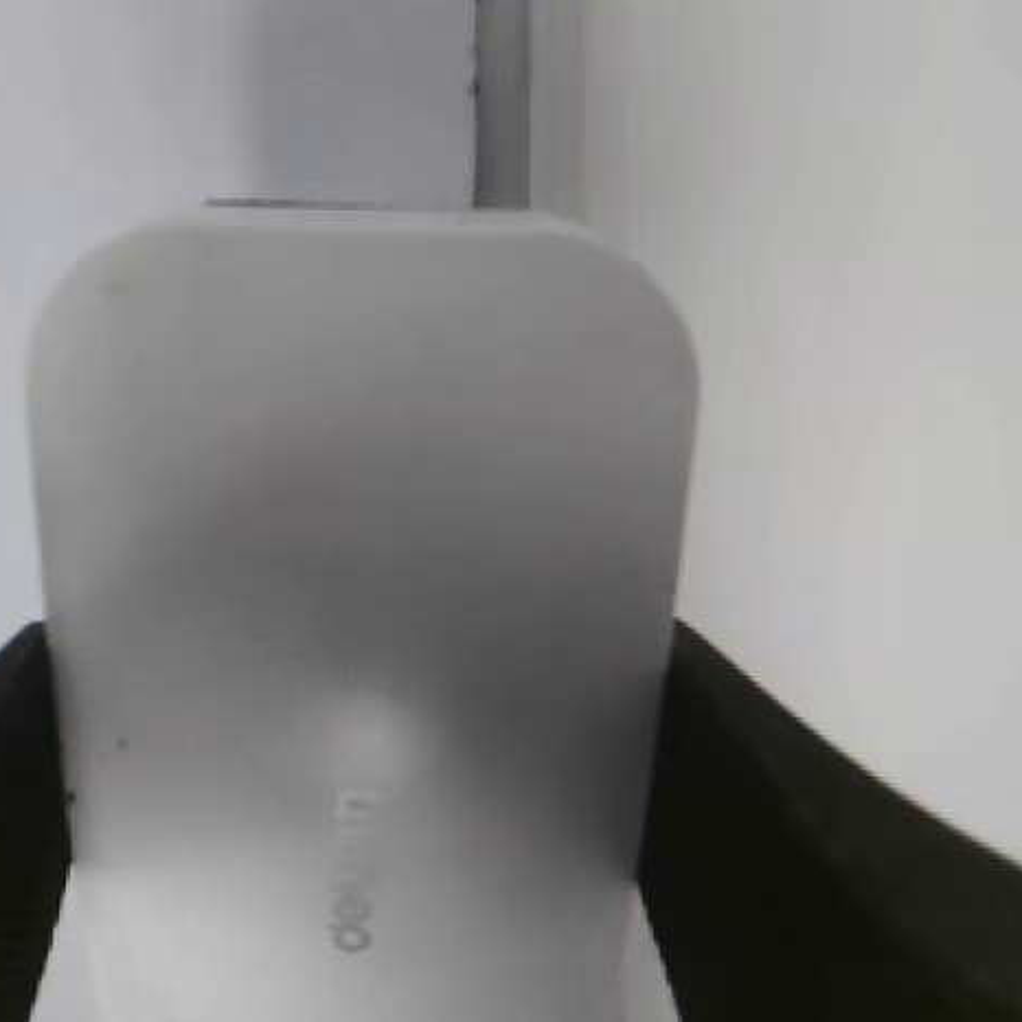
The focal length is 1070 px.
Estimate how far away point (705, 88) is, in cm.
28.6
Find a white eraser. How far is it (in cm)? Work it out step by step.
Pixel: (358, 617)
Endpoints: (47, 620), (670, 620)
Span in the image = 670 − 47 = 623 px
Physical span ≈ 6.3 cm
Distance = focal length × physical span ÷ span in the image = 1070 × 6.3 ÷ 623 = 10.8 cm
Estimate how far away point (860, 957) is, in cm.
6.7
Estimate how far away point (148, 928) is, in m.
0.118
